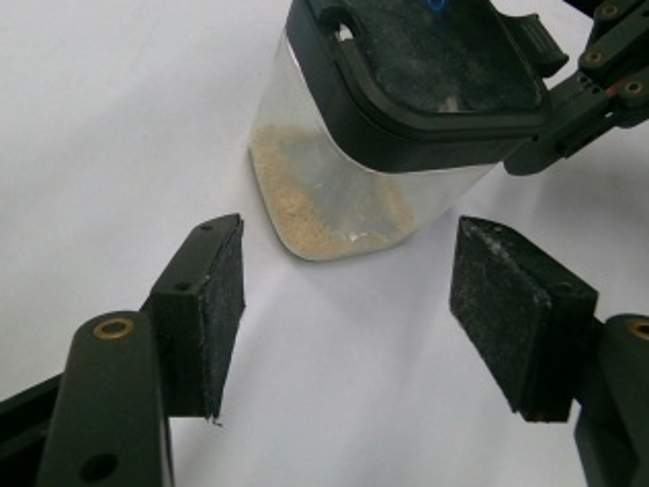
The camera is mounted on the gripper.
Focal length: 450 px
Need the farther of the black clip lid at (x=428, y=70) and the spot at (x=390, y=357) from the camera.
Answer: the spot at (x=390, y=357)
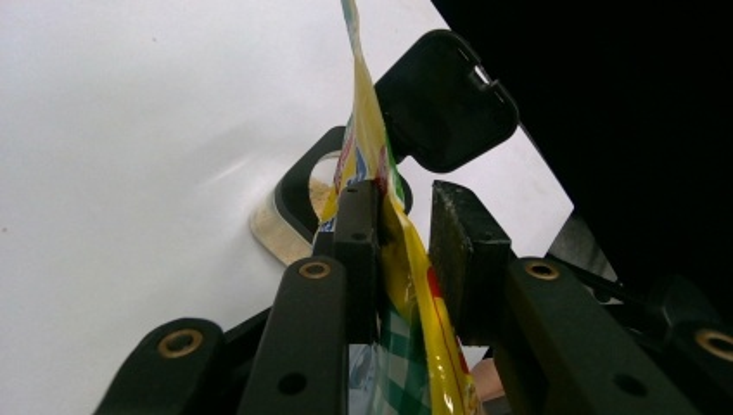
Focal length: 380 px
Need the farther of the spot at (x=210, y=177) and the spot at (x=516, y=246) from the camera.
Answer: the spot at (x=516, y=246)
